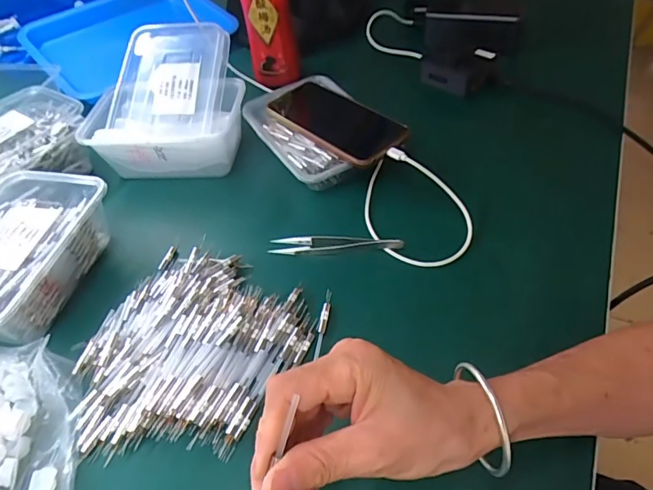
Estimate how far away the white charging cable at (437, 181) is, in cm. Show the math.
Opposite edges: (370, 176), (465, 253)
True span across the line of sight ≈ 11.6 cm
Apparent span = sqrt((465 - 370)^2 + (253 - 176)^2) = 122 px
Focal length ≈ 470 px
Depth = focal length * true span / apparent span = 470 * 11.6 / 122 = 44.7 cm
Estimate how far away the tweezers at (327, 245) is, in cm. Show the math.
Opposite edges: (269, 250), (404, 245)
True span across the line of sight ≈ 12.7 cm
Apparent span = sqrt((404 - 269)^2 + (250 - 245)^2) = 135 px
Depth = focal length * true span / apparent span = 470 * 12.7 / 135 = 44.2 cm
